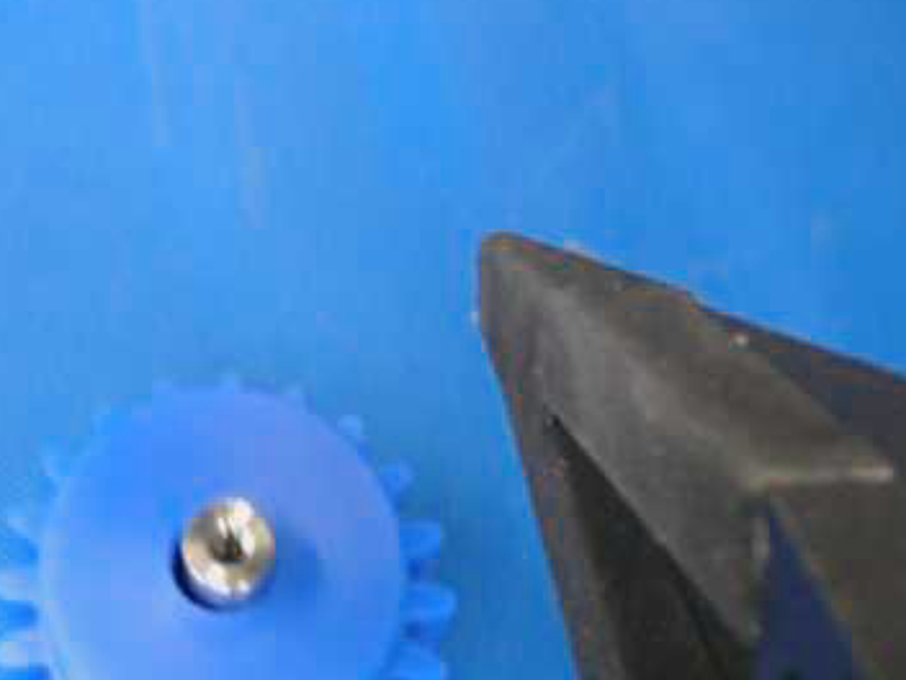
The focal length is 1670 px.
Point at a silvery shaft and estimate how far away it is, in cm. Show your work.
Pixel: (227, 547)
Endpoints: (223, 498), (223, 609)
Size in the image = 609 - 498 = 111 px
Physical size ≈ 1.4 cm
Depth = focal length × physical size / size in the image = 1670 × 1.4 / 111 = 21.1 cm
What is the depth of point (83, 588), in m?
0.21
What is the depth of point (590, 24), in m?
0.32
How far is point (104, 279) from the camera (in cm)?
29.1
